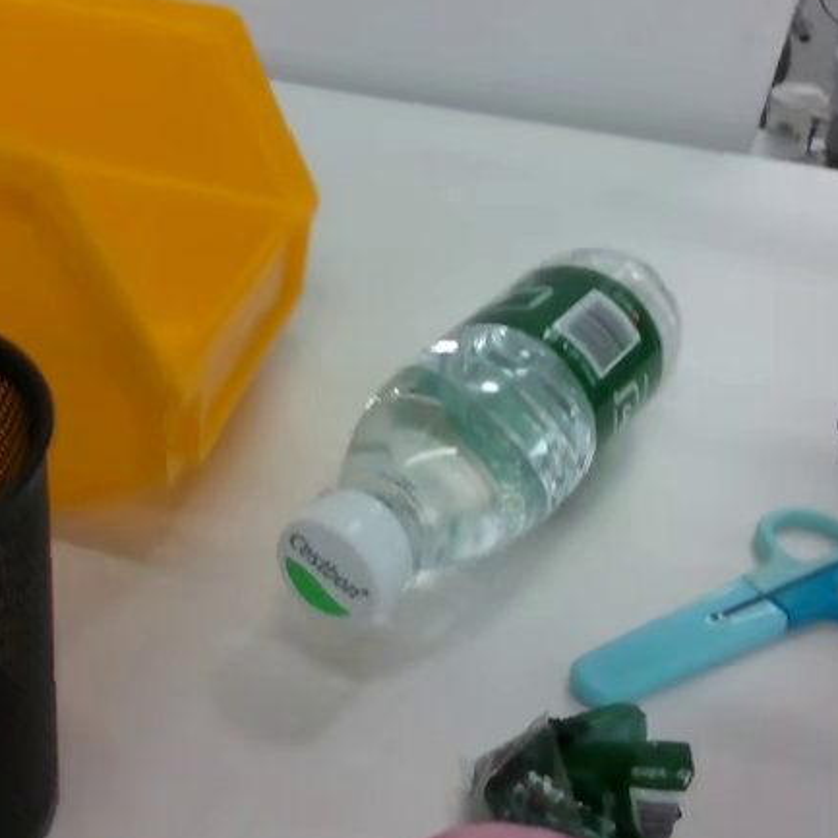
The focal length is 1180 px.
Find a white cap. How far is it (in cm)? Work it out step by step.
Location: (343, 556)
Edge pixels: (304, 512), (396, 604)
Apparent size = sqrt((396 - 304)^2 + (604 - 512)^2) = 130 px
Real size ≈ 3.2 cm
Distance from the camera = focal length * real size / apparent size = 1180 * 3.2 / 130 = 29.0 cm
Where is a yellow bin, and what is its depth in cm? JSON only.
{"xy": [55, 161], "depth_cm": 28.0}
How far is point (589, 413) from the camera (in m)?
0.342
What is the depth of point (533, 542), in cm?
35.8
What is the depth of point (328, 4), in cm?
68.9
